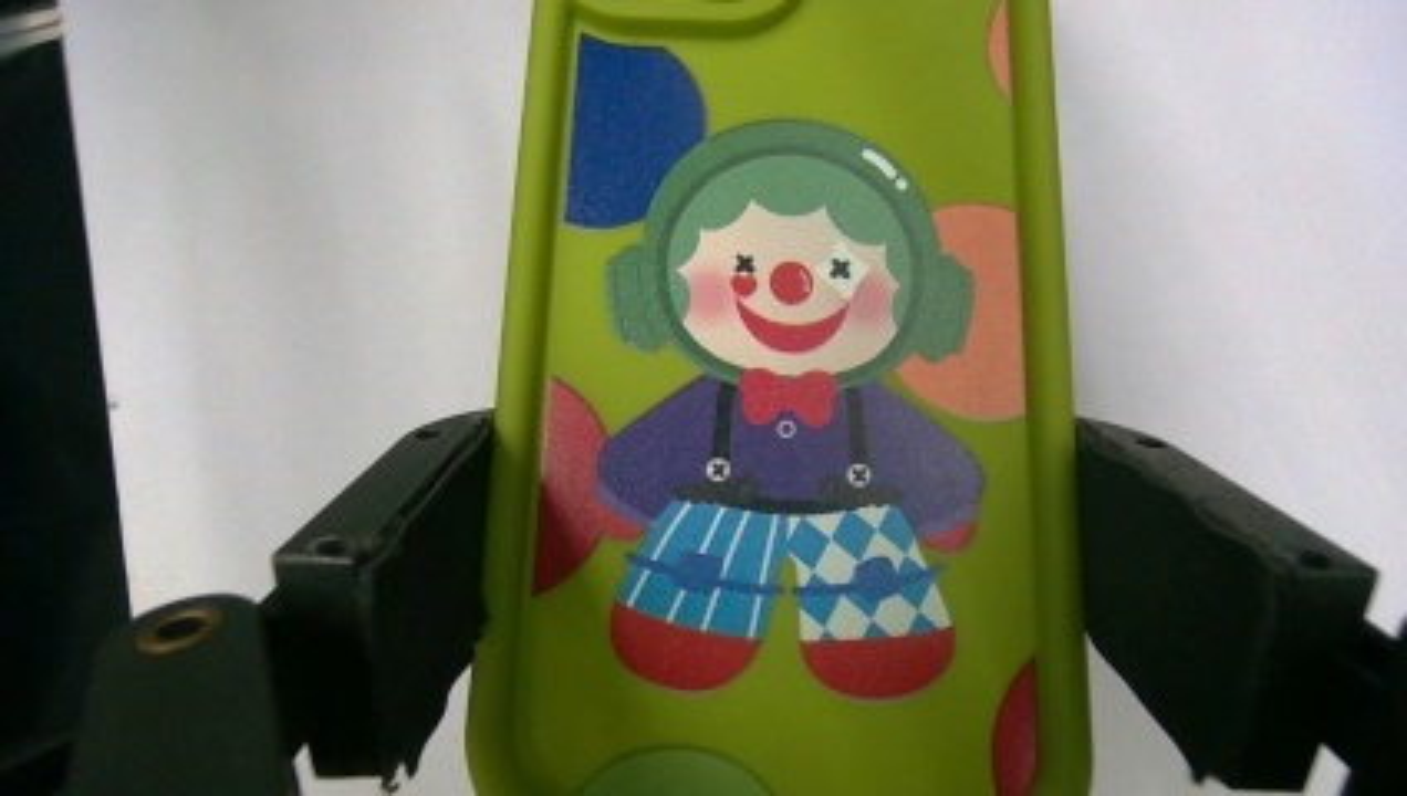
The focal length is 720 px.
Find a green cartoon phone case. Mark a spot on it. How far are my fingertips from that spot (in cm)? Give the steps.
Where the fingertips would meet: at (760, 440), depth ≈ 11.2 cm
Green cartoon phone case: at (784, 588), depth ≈ 7.7 cm
Forward = object depth − fingertip depth = 7.7 − 11.2 = -3.5 cm
Right of the fingertips ≈ 0.0 cm
Down from the fingertips ≈ 1.4 cm
Distance = √(forward² + right² + down²) = √((-3.5)² + 0.0² + 1.4²) = 3.8 cm
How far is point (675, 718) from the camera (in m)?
0.075
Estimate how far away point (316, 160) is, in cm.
20.2
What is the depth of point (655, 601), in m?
0.077
